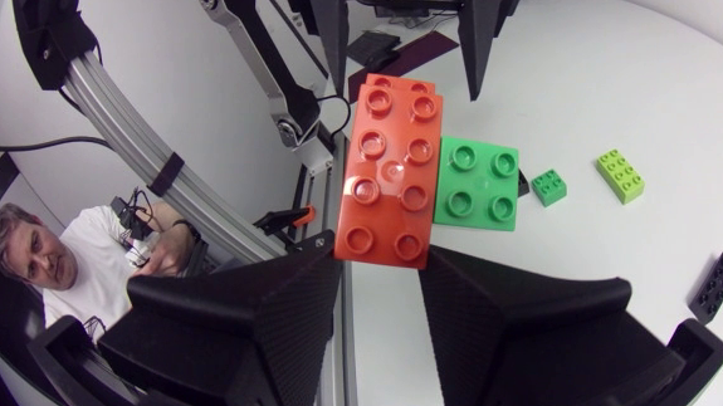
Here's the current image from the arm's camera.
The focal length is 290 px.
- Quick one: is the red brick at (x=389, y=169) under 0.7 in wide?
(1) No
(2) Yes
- 1
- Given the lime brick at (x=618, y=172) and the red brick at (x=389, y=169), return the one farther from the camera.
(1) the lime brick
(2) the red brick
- 1
